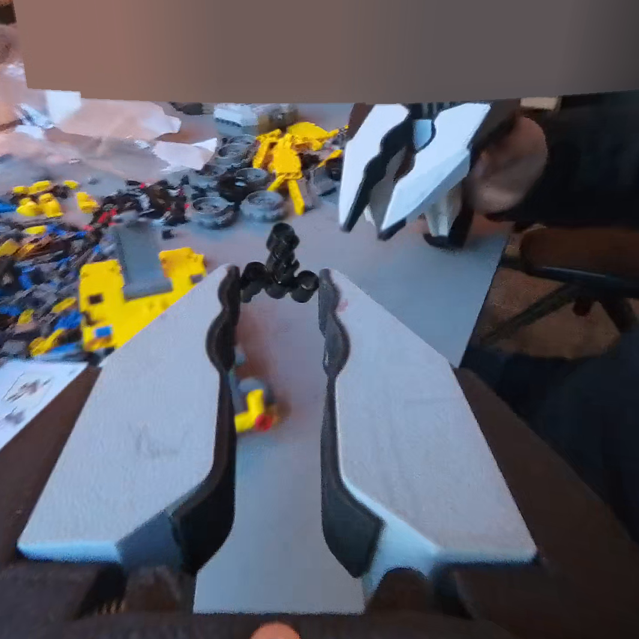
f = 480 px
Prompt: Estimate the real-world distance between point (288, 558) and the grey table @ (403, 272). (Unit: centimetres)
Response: Approximately 21.8 cm

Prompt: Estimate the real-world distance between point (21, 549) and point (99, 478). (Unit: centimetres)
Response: Approximately 1.3 cm

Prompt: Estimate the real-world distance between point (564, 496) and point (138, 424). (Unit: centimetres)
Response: Approximately 6.7 cm

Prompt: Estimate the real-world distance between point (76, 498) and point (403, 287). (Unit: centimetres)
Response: Approximately 29.0 cm

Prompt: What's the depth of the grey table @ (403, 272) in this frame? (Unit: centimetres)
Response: Approximately 35.2 cm

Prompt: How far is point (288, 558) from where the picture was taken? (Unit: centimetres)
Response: Approximately 19.0 cm

